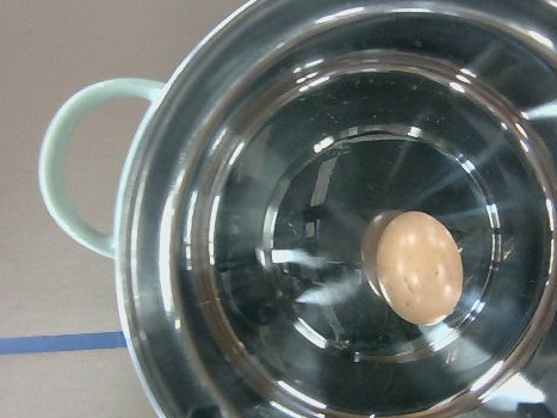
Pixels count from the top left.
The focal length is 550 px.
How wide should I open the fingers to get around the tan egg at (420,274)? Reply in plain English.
41 millimetres
